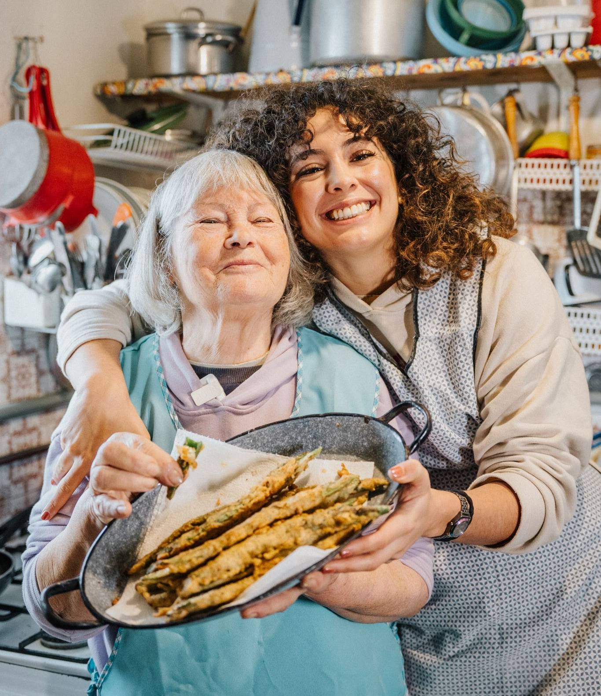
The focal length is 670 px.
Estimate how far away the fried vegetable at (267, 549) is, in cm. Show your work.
Endpoints: (187, 576), (384, 507)
Actual size ~ 22.9 cm
Apparent size = sqrt((384 - 187)**2 + (576 - 507)**2) = 209 px
Distance = focal length * actual size / apparent size = 670 * 22.9 / 209 = 73.4 cm
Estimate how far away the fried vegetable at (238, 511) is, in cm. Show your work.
Endpoints: (154, 553), (319, 451)
Actual size ~ 23.1 cm
Apparent size = sqrt((319 - 154)**2 + (553 - 451)**2) = 194 px
Distance = focal length * actual size / apparent size = 670 * 23.1 / 194 = 79.8 cm
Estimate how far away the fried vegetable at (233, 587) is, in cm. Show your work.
Endpoints: (167, 616), (285, 555)
Actual size ~ 13.3 cm
Apparent size = sqrt((285 - 167)**2 + (616 - 555)**2) = 133 px
Distance = focal length * actual size / apparent size = 670 * 13.3 / 133 = 67.0 cm
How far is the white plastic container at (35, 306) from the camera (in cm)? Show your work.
Endpoints: (3, 303), (60, 303)
Actual size ~ 15.4 cm
Apparent size = 60 - 3 = 57 px
Distance = focal length * actual size / apparent size = 670 * 15.4 / 57 = 181.0 cm
